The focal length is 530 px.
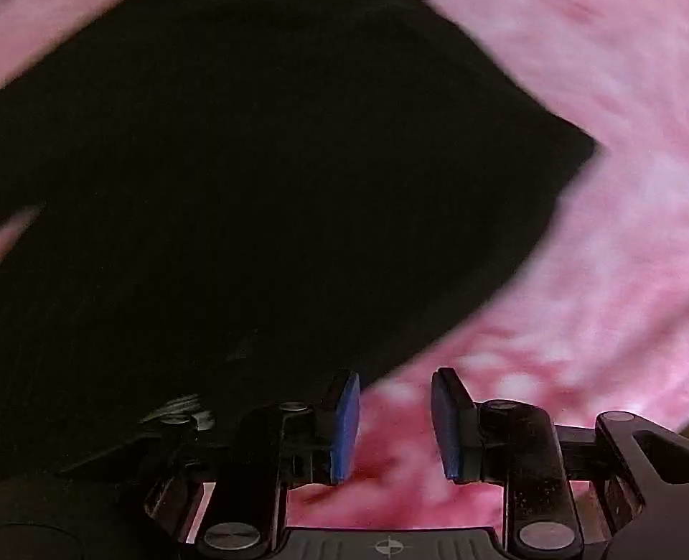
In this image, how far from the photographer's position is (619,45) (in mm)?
271

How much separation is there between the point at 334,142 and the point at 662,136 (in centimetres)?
18.4

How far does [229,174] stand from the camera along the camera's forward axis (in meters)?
0.32

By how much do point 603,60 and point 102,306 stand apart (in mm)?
349

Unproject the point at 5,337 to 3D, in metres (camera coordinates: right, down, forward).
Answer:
(-0.268, 0.048, 0.357)

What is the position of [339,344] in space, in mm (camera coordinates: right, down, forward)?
(-2, 31, 260)

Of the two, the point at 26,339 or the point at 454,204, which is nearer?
the point at 454,204

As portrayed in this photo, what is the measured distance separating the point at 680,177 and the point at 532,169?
83 millimetres

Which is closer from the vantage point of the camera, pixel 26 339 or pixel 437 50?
pixel 437 50

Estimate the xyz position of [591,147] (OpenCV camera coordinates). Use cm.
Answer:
(13.1, -7.0, 25.7)

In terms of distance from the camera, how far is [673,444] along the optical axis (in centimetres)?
7.2

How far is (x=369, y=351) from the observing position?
0.26 metres

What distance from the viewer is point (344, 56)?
314 mm

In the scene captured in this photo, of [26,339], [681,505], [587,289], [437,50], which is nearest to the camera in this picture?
[681,505]

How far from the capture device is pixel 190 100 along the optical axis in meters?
0.36

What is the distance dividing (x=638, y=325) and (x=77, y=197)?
392mm

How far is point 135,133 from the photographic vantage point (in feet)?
1.24

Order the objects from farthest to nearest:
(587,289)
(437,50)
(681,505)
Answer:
1. (437,50)
2. (587,289)
3. (681,505)

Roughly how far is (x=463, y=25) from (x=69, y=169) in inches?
12.85

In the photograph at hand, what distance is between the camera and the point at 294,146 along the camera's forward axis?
299mm

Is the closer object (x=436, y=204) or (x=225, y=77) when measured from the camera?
(x=436, y=204)

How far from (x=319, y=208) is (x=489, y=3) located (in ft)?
0.61

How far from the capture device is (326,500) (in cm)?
24.7
